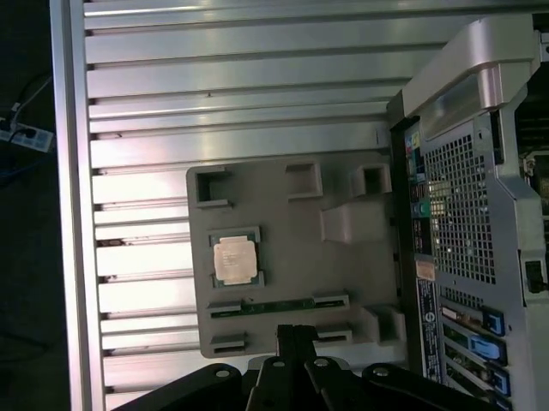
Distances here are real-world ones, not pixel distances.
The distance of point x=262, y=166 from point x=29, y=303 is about 121 cm.
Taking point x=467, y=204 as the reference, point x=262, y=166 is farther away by 11 cm.
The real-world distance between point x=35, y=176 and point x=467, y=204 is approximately 135 cm.
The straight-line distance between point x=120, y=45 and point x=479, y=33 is 35 cm.
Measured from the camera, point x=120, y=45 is 38 cm away.
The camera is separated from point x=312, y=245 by 37 cm.
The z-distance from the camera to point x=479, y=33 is 22 cm.
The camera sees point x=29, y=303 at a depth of 117 cm.
